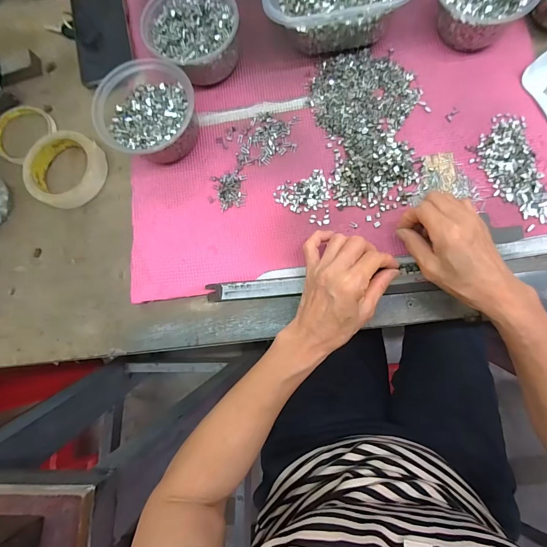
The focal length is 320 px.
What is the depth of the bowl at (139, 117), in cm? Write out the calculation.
Edge pixels: (91, 111), (196, 112)
True size ≈ 12.8 cm
Size in pixels = √((196 − 91)² + (112 − 111)²) = 105 px
Depth = focal length × true size / size in pixels = 320 × 12.8 / 105 = 39.0 cm
